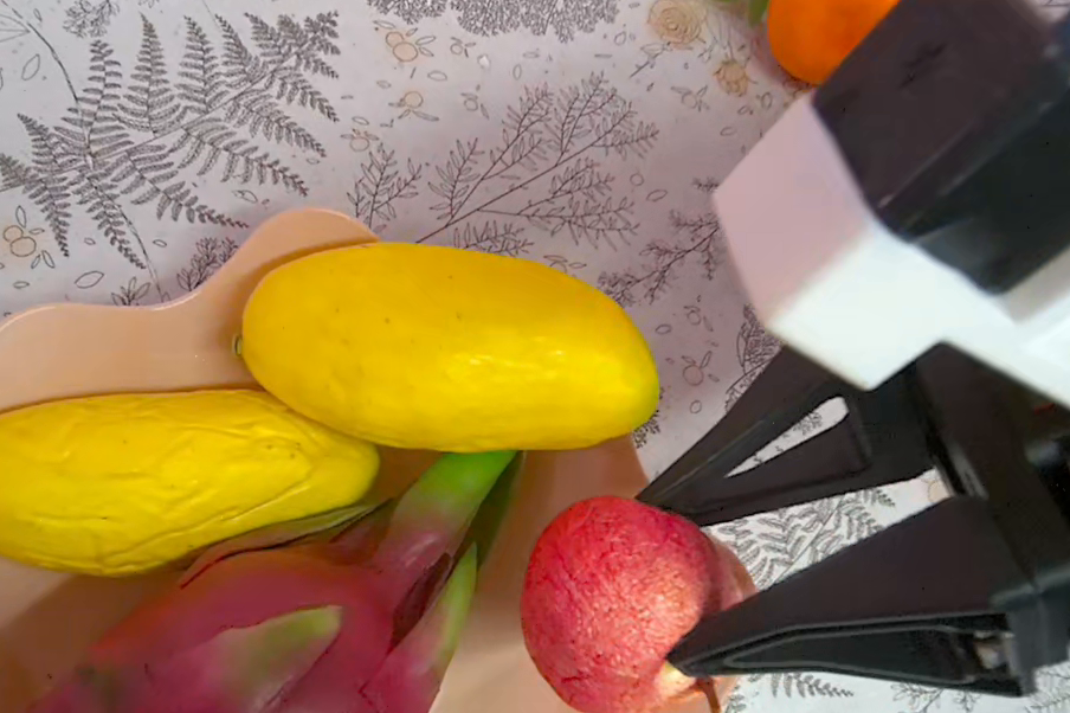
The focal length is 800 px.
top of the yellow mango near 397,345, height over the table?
Approx. 88 mm.

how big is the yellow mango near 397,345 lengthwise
Approx. 121 mm.

